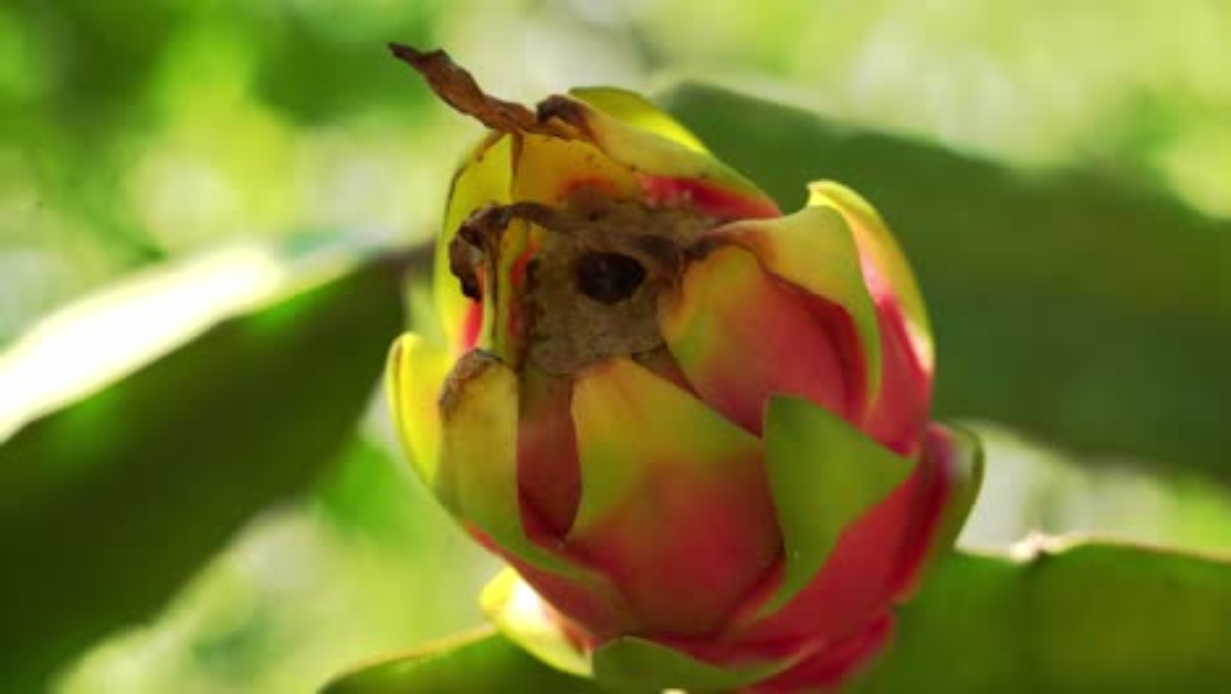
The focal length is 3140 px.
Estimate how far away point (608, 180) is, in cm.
49.1
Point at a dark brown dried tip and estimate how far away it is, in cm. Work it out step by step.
Location: (474, 95)
Opposite edges: (390, 48), (574, 138)
Apparent span = √((574 − 390)² + (138 − 48)²) = 205 px
True span ≈ 3.0 cm
Distance = focal length × true span / apparent span = 3140 × 3.0 / 205 = 46.0 cm
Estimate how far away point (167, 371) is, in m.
0.605
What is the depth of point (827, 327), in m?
0.479
